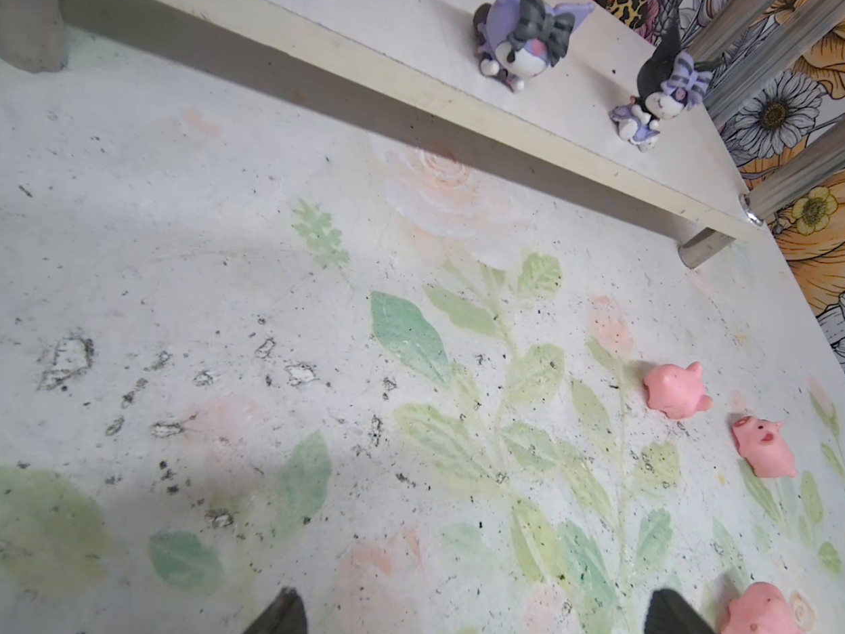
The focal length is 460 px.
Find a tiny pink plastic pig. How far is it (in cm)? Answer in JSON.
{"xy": [675, 387], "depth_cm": 29.5}
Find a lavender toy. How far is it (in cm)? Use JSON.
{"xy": [521, 32], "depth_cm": 20.0}
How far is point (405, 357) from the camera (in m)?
0.213
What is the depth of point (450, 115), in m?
0.220
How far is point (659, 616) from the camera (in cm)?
9.1
